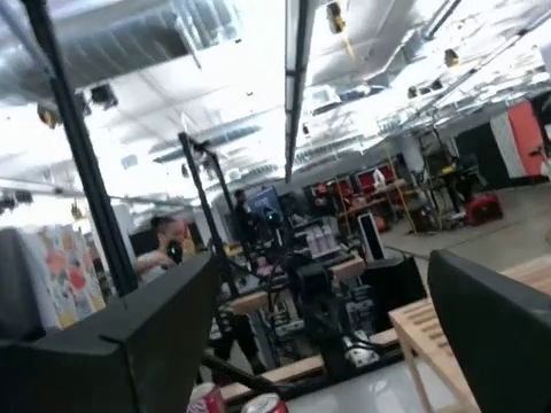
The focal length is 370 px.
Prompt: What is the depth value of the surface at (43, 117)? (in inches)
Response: About 125.3 inches from the camera.

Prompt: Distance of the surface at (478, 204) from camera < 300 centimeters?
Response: No.

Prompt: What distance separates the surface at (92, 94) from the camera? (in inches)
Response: The depth is 123.0 inches.

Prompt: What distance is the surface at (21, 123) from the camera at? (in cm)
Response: Roughly 324.0 centimeters from the viewpoint.

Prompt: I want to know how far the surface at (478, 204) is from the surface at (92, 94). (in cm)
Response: It's about 446.3 centimeters.

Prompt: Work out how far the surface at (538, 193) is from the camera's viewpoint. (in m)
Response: Maybe 4.852 meters.

